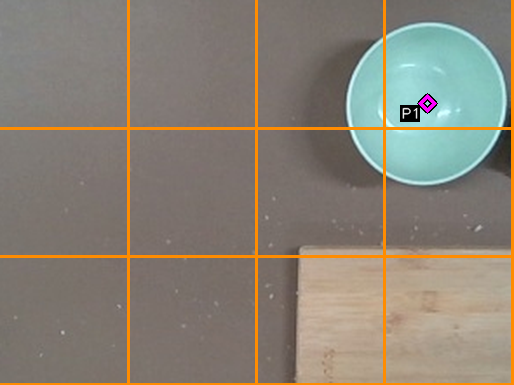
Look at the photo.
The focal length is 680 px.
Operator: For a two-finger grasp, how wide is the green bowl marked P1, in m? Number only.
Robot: 0.119
